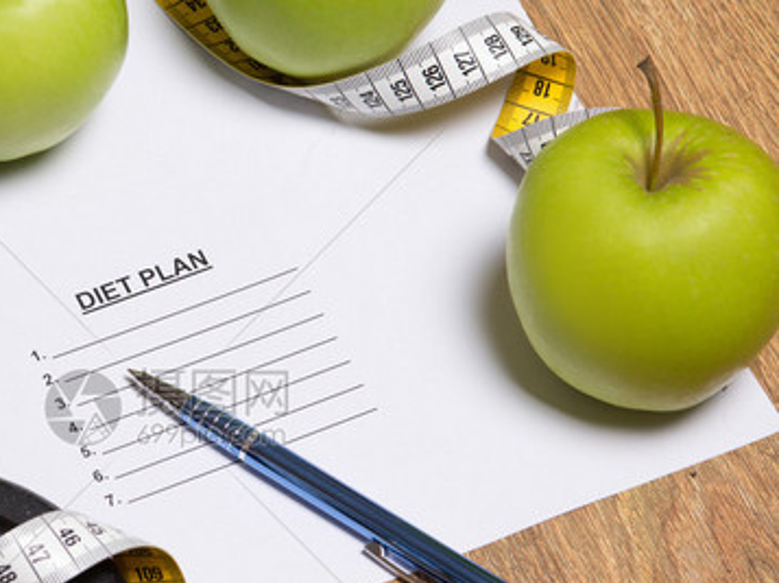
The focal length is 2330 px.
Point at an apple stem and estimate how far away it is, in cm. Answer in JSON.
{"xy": [657, 116], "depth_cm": 64.0}
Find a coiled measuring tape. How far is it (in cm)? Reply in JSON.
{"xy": [73, 544], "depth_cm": 59.8}
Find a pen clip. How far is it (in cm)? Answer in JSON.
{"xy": [422, 581], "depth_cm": 63.5}
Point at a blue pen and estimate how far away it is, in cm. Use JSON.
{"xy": [363, 520], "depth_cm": 64.1}
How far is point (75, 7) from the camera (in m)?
0.651
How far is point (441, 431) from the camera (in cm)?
66.1
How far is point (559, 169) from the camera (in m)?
0.644
